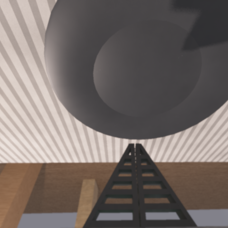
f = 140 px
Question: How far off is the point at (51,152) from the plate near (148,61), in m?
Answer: around 0.291 m

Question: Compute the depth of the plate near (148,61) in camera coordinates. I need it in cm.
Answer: around 16.5 cm

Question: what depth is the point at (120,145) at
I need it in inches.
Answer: around 12.1 in

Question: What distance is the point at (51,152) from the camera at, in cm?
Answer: around 33.5 cm

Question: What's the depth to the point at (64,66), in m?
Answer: around 0.167 m

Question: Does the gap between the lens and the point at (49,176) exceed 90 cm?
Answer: yes

